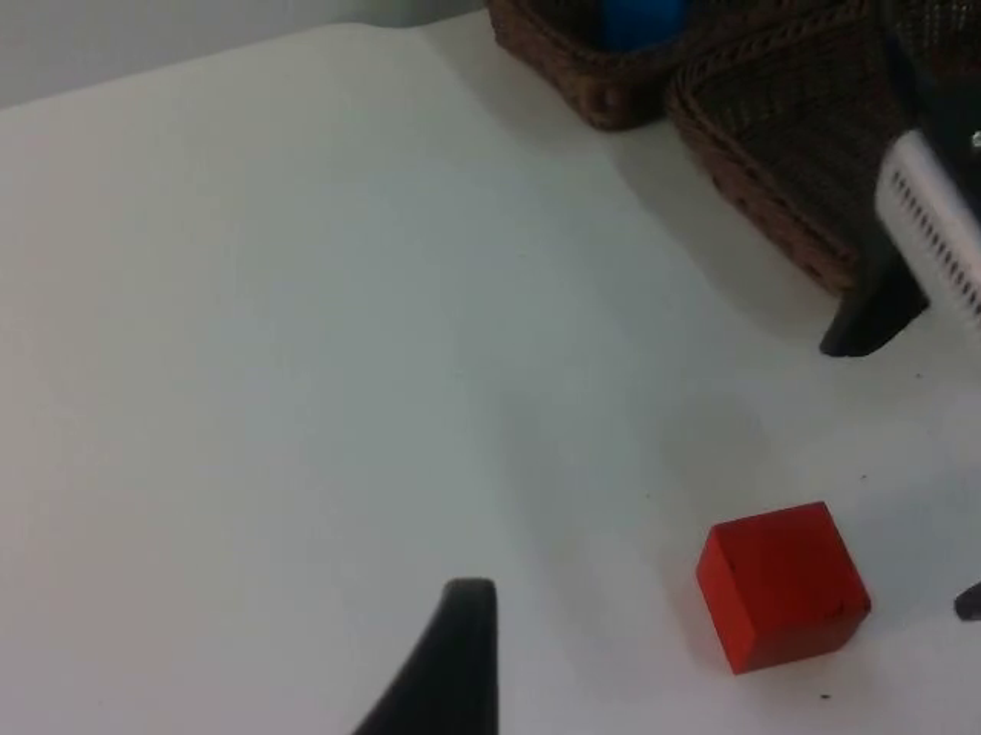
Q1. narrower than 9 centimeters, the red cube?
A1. yes

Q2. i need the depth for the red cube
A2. 37.5 centimeters

